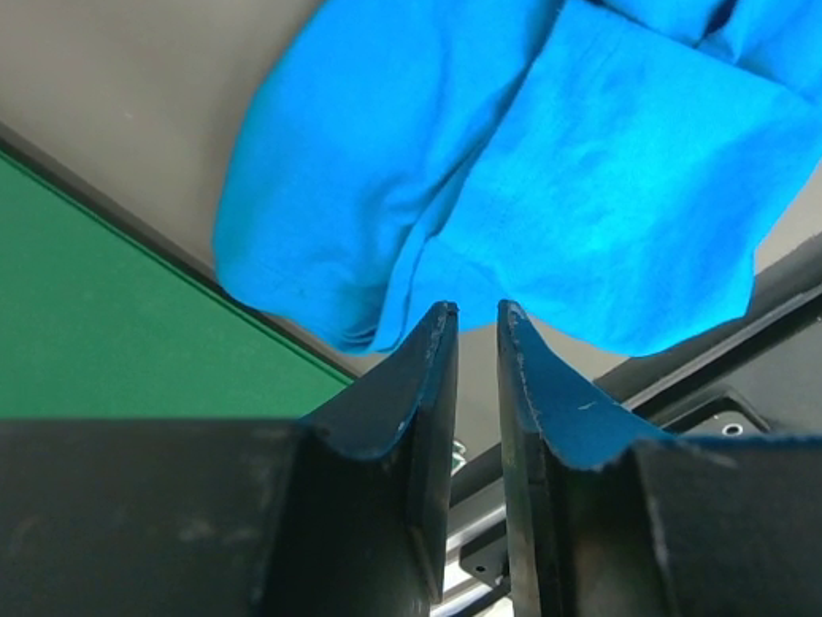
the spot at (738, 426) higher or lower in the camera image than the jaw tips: lower
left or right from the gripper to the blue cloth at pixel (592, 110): right
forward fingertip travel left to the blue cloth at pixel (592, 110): 88 millimeters
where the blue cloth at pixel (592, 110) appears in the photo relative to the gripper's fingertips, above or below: above
